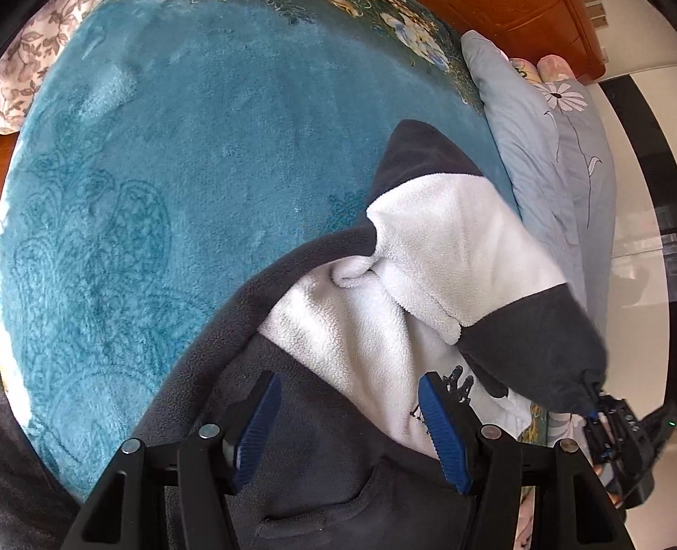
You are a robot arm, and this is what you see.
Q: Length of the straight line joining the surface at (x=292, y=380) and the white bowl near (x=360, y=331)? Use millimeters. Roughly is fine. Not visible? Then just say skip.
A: skip
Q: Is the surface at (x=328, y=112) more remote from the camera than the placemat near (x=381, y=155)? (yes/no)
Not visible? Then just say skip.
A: skip
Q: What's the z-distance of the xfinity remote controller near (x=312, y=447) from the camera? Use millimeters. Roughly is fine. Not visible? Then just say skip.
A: skip
